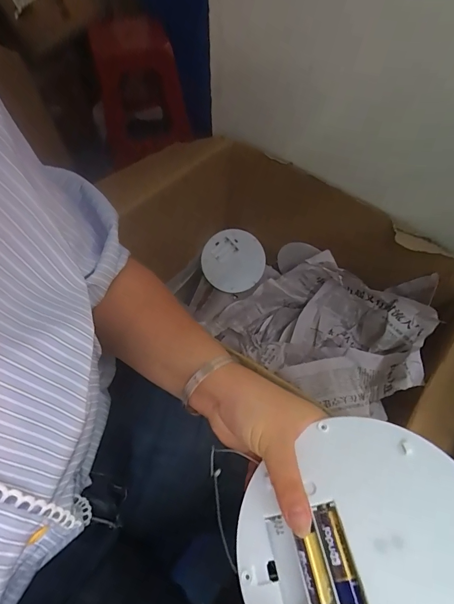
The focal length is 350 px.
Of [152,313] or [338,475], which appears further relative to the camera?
[152,313]

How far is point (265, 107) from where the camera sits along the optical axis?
1.818 feet

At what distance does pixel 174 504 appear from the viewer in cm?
41.6

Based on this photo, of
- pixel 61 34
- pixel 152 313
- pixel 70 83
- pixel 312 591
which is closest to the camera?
pixel 312 591

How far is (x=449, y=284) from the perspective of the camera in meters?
0.567

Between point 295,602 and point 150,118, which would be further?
point 150,118

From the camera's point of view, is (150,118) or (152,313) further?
(150,118)

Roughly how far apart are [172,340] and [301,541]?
169 mm

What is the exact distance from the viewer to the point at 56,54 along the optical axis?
1.326 meters

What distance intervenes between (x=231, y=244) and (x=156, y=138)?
0.871m

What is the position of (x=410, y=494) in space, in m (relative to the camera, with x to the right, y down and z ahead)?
(0.113, 0.119, 0.218)

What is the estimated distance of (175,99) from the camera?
4.330 ft

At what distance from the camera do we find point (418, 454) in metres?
0.228

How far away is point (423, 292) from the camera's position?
24.35 inches

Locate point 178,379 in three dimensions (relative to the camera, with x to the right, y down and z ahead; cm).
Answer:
(-3.9, 6.2, 28.4)

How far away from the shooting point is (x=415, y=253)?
1.861 ft

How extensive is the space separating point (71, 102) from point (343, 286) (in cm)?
141.6

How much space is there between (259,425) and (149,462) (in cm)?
22.6

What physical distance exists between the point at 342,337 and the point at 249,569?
479mm

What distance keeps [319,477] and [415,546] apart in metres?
0.062

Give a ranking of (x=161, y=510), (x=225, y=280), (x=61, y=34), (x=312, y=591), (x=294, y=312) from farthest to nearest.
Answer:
1. (x=61, y=34)
2. (x=225, y=280)
3. (x=294, y=312)
4. (x=161, y=510)
5. (x=312, y=591)

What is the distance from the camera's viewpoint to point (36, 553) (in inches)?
8.46

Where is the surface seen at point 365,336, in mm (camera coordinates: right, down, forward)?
(246, 62, 628)
